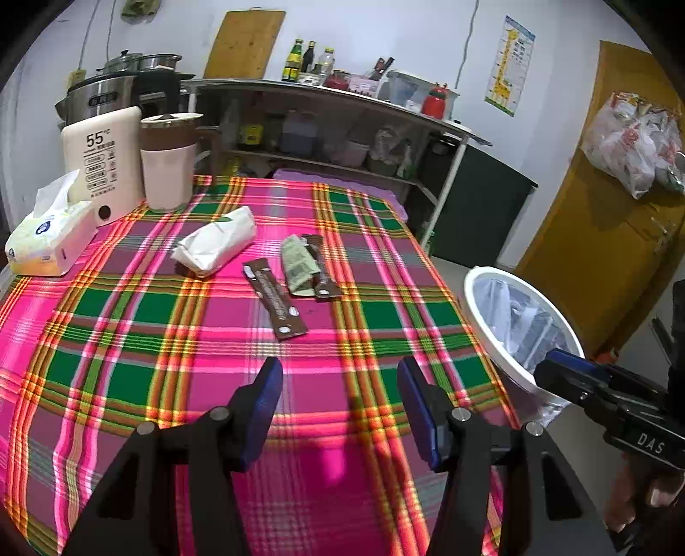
Is distance camera to the brown sachet at <275, 306> smaller than 30 centimetres? yes
Give a pixel on the green wrapper, and its distance along the optical axis in cm. <299, 265>, 24.6 centimetres
At which pixel can you see a plaid tablecloth, and how far away, in cm? <128, 326>, 16.7 centimetres
